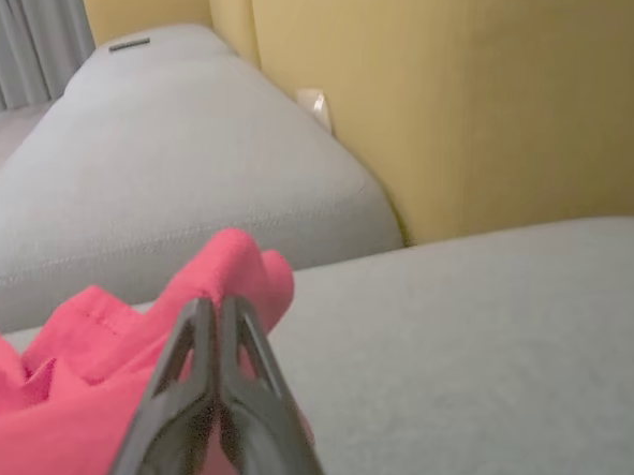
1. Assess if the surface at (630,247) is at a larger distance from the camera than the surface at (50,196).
no
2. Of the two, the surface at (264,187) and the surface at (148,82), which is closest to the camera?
surface at (264,187)
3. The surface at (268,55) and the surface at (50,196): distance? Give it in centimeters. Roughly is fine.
85
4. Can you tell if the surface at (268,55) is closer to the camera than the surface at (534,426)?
no
